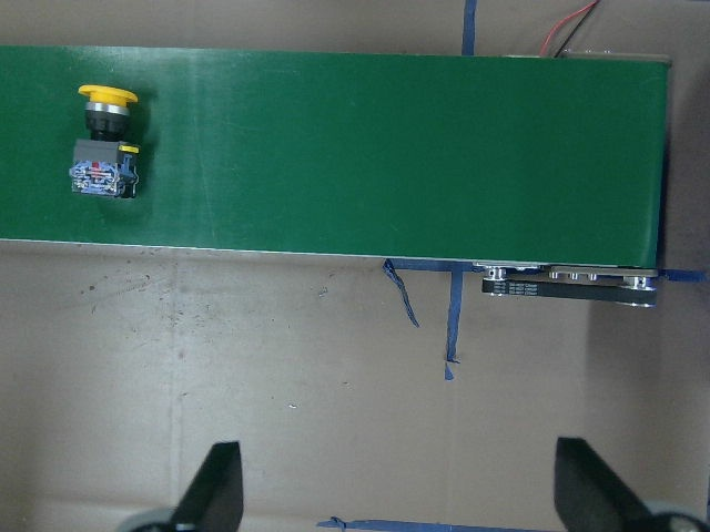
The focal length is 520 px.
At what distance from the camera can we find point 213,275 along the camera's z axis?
46.5cm

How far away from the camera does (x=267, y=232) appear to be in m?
0.39

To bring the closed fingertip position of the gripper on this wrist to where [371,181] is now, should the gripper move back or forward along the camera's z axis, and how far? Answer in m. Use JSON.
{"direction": "forward", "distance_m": 0.224}

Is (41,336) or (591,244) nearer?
(591,244)

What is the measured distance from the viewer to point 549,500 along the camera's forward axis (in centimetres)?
46.1

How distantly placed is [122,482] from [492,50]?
20.19 inches

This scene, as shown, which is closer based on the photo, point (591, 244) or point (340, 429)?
point (591, 244)

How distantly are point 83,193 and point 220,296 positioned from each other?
0.457ft

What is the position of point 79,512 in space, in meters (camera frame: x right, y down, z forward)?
(-0.261, 0.231, 0.481)

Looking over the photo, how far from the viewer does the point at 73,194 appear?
397 millimetres

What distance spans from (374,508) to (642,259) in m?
0.31

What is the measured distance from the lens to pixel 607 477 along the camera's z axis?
0.396 feet

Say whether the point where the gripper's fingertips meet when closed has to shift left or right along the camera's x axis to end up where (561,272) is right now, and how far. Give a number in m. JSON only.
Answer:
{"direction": "right", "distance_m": 0.137}

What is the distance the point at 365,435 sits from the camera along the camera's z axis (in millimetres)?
466

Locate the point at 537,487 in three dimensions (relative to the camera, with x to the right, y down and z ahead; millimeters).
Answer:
(161, 198, 461)

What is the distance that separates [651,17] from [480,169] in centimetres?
22.1

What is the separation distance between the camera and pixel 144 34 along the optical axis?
1.507 feet

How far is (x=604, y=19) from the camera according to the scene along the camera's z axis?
0.44 meters

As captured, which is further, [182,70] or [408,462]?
[408,462]

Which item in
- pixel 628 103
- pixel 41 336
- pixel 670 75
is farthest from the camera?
pixel 41 336

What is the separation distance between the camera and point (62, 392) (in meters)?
0.48

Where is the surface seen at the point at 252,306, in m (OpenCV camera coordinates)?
(-0.094, 0.036, 0.465)

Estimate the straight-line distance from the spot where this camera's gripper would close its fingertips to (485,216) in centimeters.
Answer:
25.4

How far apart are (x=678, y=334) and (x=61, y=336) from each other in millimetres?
553

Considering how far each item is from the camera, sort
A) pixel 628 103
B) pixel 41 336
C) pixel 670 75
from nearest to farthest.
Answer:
pixel 628 103
pixel 670 75
pixel 41 336

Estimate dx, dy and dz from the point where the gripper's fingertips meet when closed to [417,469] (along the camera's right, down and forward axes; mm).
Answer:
(43, 126, 305)

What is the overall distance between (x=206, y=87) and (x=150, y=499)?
371 mm
